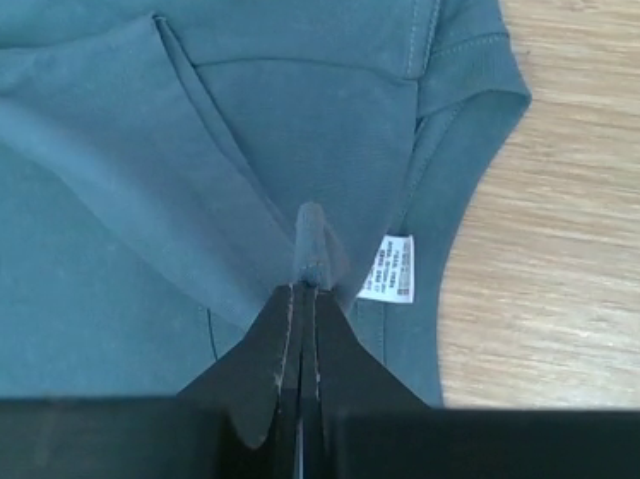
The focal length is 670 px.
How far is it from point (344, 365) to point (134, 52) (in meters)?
0.223

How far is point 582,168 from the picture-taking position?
0.851 feet

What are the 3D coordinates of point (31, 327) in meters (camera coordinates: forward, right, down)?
(0.298, -0.129, 0.039)

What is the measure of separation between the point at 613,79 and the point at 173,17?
180mm

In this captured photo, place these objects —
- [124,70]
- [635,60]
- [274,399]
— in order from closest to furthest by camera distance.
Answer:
1. [274,399]
2. [635,60]
3. [124,70]

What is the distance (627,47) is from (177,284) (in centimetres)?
20.3

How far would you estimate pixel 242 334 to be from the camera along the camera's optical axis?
0.923 feet

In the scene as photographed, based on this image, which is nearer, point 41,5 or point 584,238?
point 584,238

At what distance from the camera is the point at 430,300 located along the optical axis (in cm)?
26.5

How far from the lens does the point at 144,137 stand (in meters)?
0.282

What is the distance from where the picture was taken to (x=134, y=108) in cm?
28.3

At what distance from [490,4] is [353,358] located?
0.666 ft

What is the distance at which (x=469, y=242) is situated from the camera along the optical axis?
0.267m

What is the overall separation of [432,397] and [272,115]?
13.2 centimetres

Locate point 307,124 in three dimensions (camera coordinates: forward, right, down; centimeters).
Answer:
(27.6, -0.5, -4.8)

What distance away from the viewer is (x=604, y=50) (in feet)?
0.847

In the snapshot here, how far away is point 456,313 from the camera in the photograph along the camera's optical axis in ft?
0.877

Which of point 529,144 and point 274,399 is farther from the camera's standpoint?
point 529,144

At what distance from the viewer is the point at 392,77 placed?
0.267 meters

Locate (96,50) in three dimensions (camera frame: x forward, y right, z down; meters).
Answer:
(0.284, -0.096, -0.081)

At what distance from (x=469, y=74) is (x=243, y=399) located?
0.207 m

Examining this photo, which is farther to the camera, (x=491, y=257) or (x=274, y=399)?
(x=491, y=257)

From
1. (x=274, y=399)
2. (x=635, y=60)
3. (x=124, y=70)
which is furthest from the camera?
(x=124, y=70)
